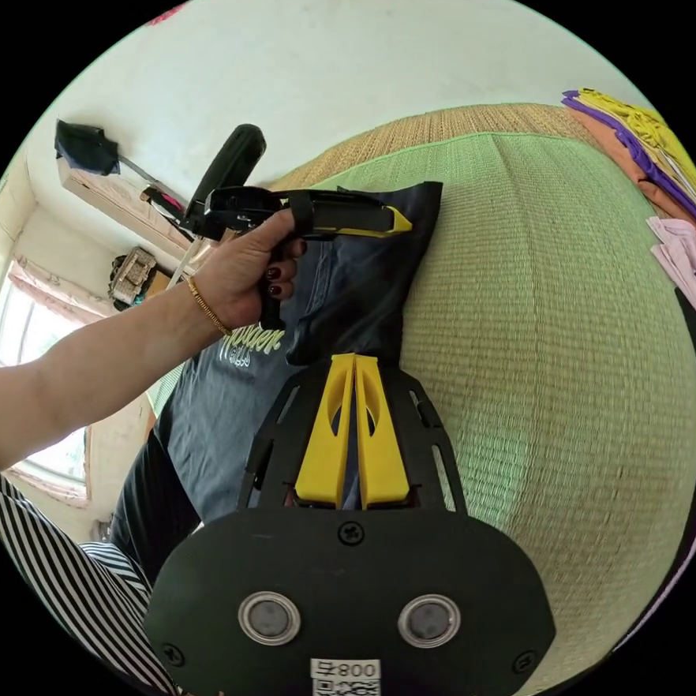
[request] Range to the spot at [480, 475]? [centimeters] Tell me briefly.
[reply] Close to 13.4 cm.
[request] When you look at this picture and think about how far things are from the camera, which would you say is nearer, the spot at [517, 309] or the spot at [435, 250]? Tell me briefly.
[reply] The spot at [517, 309], I think.
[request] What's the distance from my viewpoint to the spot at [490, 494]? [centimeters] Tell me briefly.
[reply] Estimated at 12.3 cm.
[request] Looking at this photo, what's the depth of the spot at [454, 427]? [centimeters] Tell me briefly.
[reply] Close to 16.1 cm.
